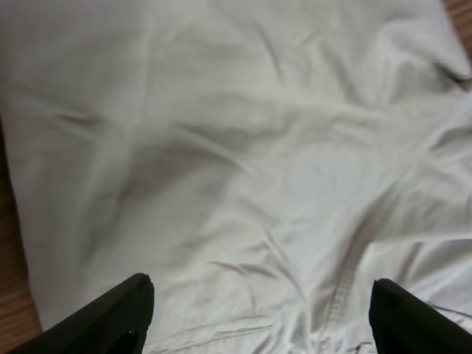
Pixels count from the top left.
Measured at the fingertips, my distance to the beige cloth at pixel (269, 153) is 5 in.
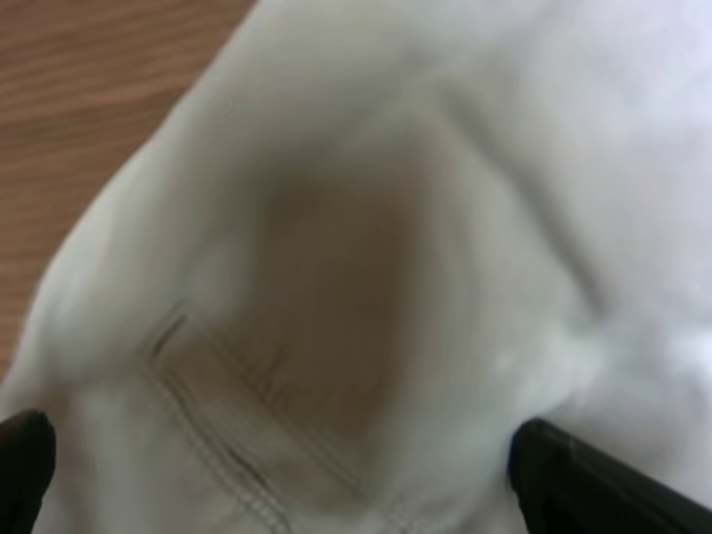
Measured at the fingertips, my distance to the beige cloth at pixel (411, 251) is 2 in.
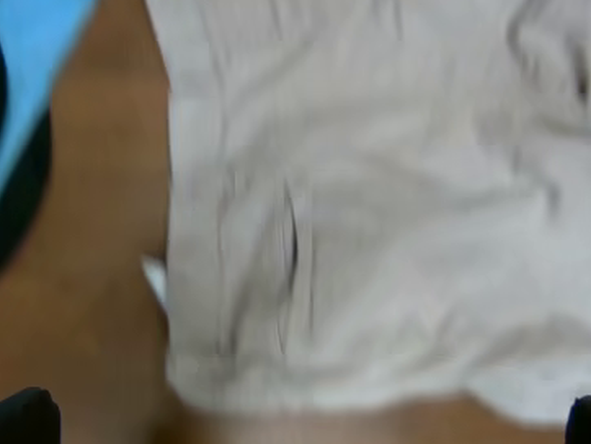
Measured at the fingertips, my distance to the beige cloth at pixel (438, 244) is 14 in.
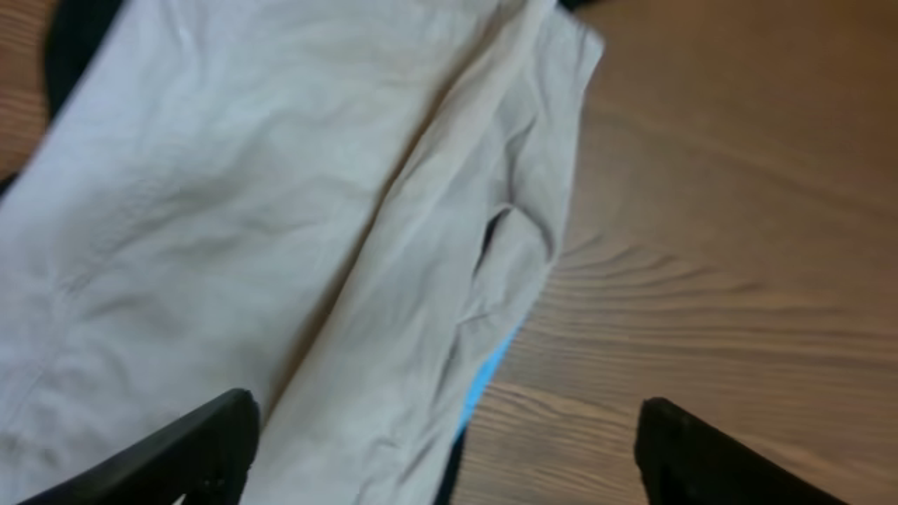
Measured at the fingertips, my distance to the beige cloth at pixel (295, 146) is 8 in.
